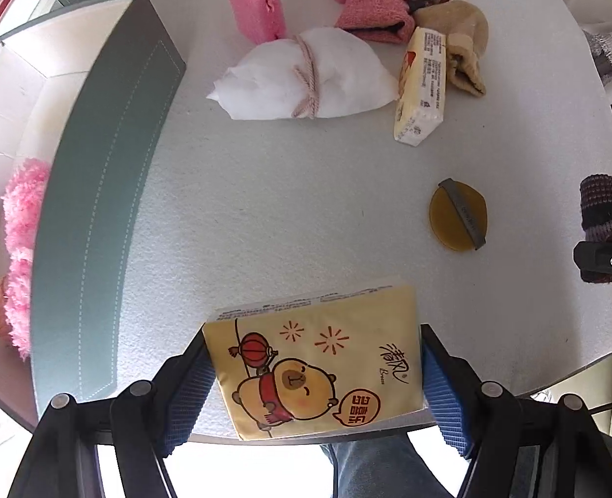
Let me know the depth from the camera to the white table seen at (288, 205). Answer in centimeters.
24.3 cm

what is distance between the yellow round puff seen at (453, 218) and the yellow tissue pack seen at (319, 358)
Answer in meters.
0.194 m

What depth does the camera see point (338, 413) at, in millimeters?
95 mm

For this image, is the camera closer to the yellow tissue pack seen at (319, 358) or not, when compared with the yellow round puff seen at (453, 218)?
yes

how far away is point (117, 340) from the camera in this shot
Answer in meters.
0.238 m

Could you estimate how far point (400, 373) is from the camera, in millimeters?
94 mm

